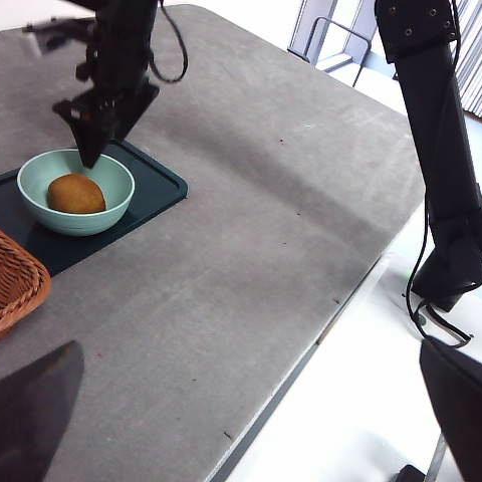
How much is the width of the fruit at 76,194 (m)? 0.057 m
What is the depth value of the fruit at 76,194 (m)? 0.511 m
